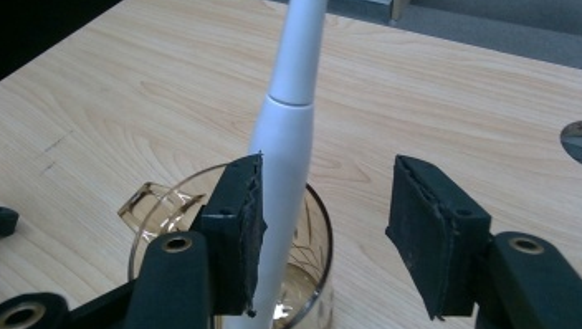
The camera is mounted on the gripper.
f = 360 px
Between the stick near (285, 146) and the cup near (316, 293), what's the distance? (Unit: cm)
It's about 4.9 cm.

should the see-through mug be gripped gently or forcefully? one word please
gently

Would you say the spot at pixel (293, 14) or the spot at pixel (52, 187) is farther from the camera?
Looks like the spot at pixel (52, 187).

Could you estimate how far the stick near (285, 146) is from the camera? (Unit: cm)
About 12.1 cm.

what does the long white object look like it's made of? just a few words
smooth hard plastic

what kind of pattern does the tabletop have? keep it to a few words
light wood grain

